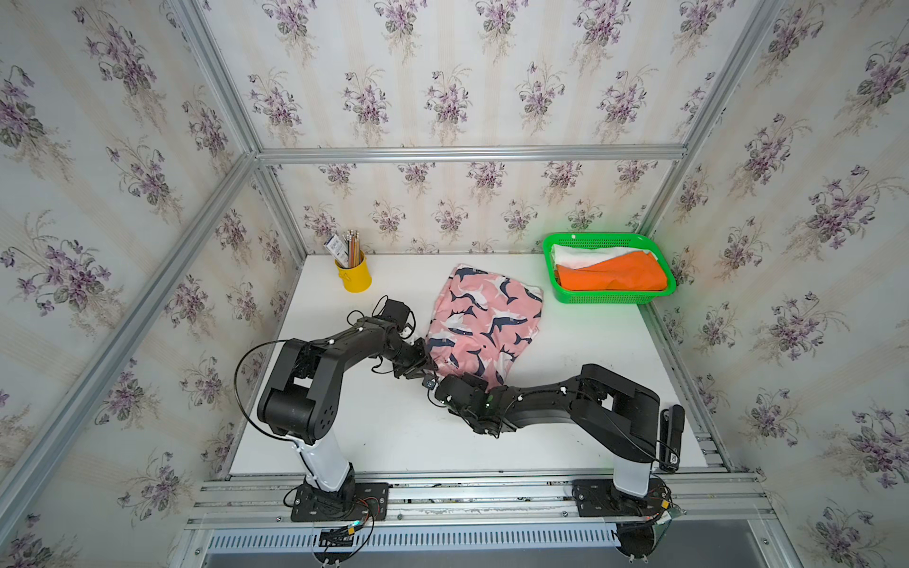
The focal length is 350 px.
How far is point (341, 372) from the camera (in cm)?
50.5
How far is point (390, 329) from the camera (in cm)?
71.6
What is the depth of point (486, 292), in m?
1.097
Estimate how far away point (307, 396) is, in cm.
48.3
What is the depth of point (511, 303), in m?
1.076
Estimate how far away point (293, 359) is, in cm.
50.1
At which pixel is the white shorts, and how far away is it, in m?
(565, 258), 1.119 m
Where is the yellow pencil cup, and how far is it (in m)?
(357, 279), 1.062 m
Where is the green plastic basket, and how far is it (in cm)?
(565, 296), 102.8 cm
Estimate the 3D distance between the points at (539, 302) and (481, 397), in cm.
44.3
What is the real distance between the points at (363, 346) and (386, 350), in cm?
10.5
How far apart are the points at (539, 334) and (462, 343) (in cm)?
23.1
